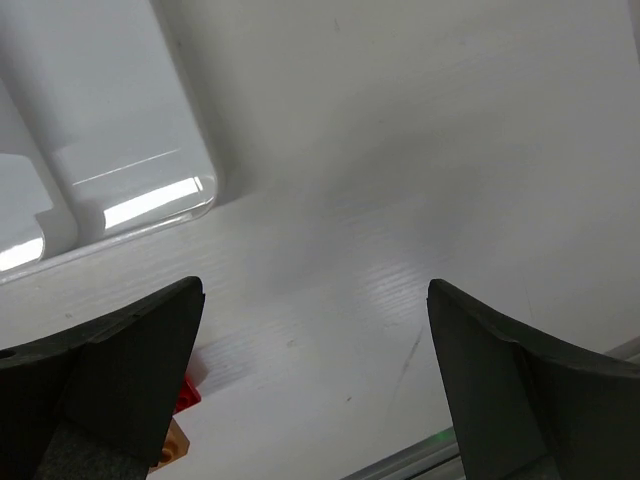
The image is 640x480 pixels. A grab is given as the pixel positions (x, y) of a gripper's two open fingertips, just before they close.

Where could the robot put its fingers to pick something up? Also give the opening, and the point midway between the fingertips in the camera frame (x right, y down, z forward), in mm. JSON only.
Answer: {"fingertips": [[67, 278], [84, 185]], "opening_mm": 57, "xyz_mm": [-146, -3, 225]}

